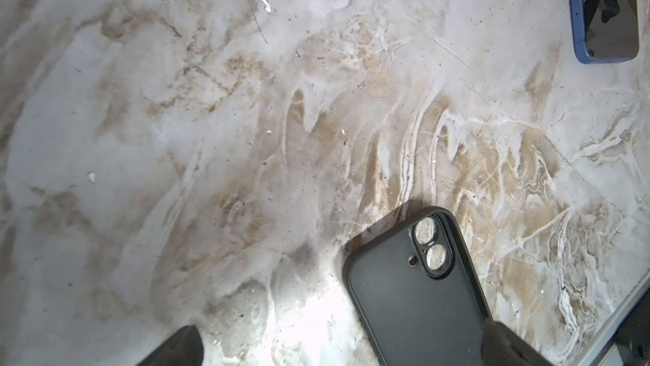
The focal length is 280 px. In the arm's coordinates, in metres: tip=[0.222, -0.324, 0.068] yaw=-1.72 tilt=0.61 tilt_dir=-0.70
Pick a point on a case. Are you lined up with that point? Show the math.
Case: at (417, 309)
Going straight down, the gripper lands at: (301, 288)
Error right in the image ≈ 0.072 m
Error up in the image ≈ -0.020 m
Image right, in the arm's axes = (cos(yaw), sin(yaw)) = (cos(-1.72), sin(-1.72)) = (-0.149, -0.989)
Image up, in the arm's axes = (-sin(yaw), cos(yaw)) = (0.989, -0.149)
Move = error right · image right + error up · image up = 0.072 · (-0.149, -0.989) + (-0.020) · (0.989, -0.149) = (-0.031, -0.068) m
New position = tip + move = (0.222, -0.324) + (-0.031, -0.068) = (0.191, -0.392) m
Length of the move = √((-0.031)² + (-0.068)²) = 0.075 m
Lined up (within 0.02 m)? 0.075 ≥ 0.02, so no
